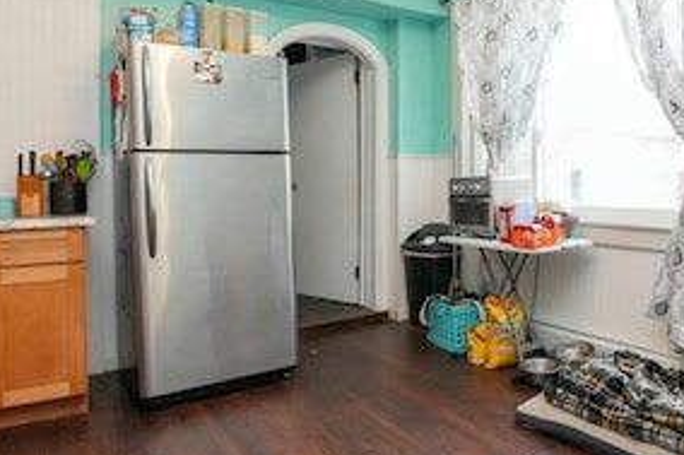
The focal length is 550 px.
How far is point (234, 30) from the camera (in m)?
2.932
